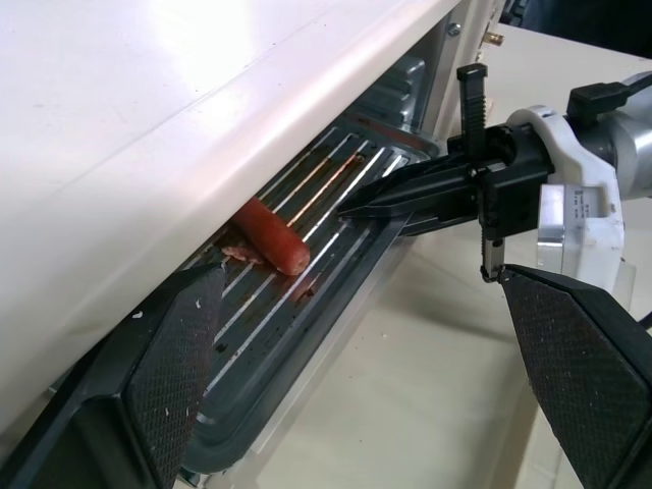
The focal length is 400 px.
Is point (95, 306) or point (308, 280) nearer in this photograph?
point (95, 306)

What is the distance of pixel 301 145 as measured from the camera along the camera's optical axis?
0.109m

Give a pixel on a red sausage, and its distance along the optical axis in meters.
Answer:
[269,236], 0.205 meters

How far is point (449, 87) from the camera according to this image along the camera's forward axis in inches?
9.94

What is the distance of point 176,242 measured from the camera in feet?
0.259

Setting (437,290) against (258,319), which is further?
(437,290)

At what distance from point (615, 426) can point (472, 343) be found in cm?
20.3

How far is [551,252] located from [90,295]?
0.489 feet

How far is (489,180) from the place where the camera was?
18.4 centimetres

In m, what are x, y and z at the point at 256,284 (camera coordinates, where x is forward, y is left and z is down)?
(0.204, 0.036, 0.020)

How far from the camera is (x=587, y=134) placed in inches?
7.36

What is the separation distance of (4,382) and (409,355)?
22.1cm

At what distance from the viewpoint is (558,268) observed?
5.96 inches

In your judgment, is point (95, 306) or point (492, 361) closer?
point (95, 306)

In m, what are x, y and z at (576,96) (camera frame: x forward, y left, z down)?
(0.189, -0.118, -0.071)

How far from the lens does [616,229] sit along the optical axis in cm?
14.3

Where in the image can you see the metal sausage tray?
[295, 336]

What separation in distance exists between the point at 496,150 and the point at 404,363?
13.4cm

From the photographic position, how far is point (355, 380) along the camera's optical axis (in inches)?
9.41
